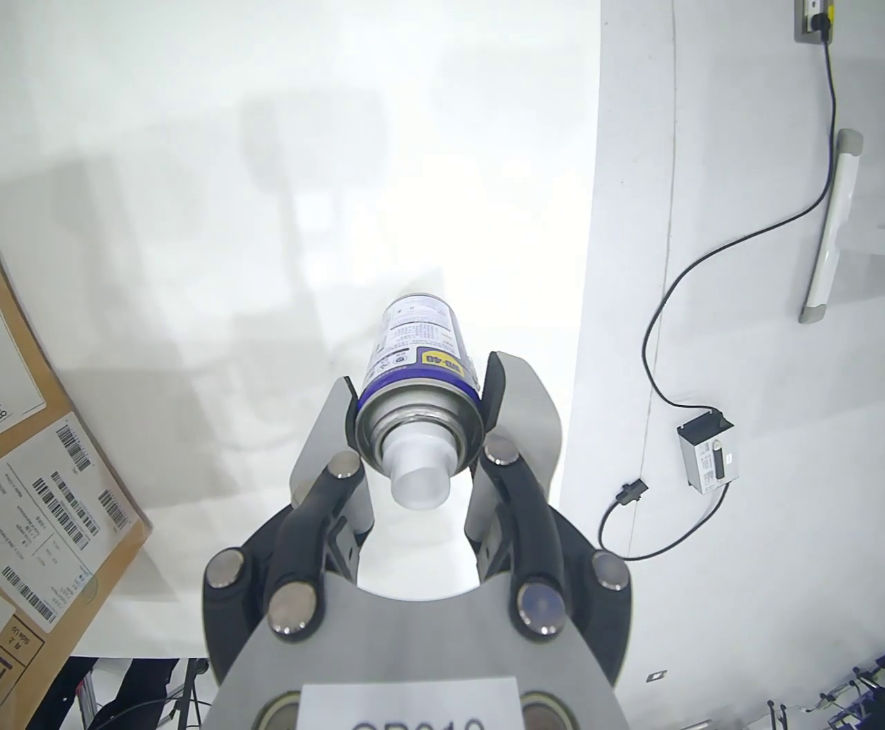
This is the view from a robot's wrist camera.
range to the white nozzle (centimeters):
10
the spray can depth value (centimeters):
10
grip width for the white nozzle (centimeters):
2
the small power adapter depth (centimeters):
92
